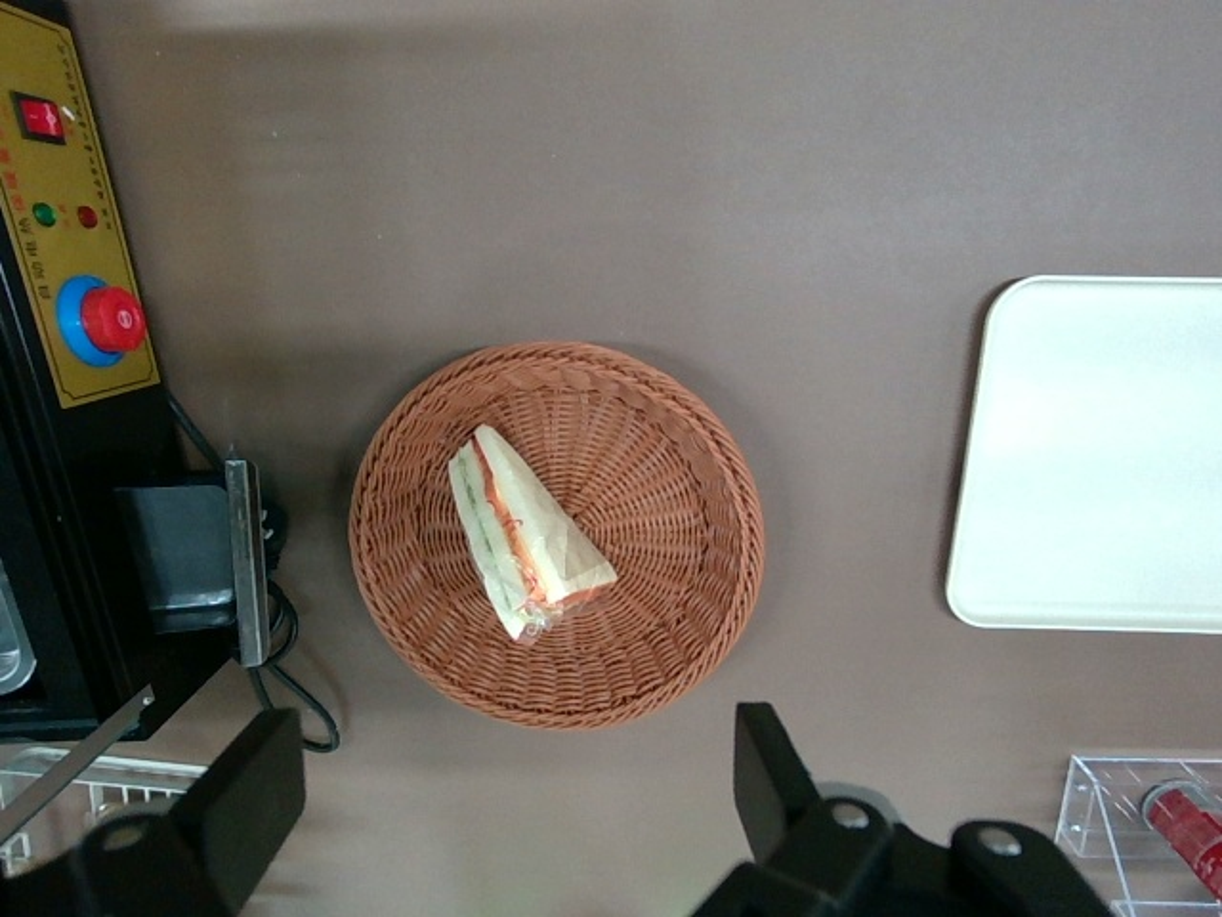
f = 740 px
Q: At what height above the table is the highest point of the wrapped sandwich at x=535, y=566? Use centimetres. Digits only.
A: 13
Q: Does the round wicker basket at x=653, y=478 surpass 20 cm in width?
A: yep
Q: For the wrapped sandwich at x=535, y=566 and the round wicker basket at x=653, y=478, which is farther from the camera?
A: round wicker basket
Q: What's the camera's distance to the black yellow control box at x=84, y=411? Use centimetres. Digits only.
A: 47
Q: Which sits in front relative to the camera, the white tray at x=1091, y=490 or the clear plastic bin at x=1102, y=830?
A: white tray
